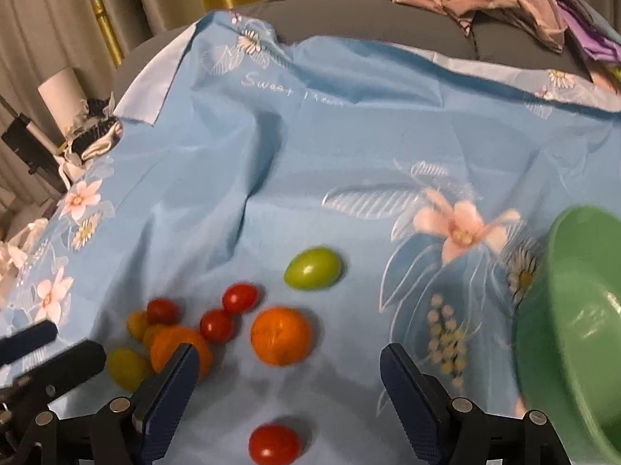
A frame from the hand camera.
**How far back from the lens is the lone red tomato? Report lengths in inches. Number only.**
5.7

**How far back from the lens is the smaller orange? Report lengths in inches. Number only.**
7.1

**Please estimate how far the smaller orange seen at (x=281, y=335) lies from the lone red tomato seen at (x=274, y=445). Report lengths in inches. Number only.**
2.7

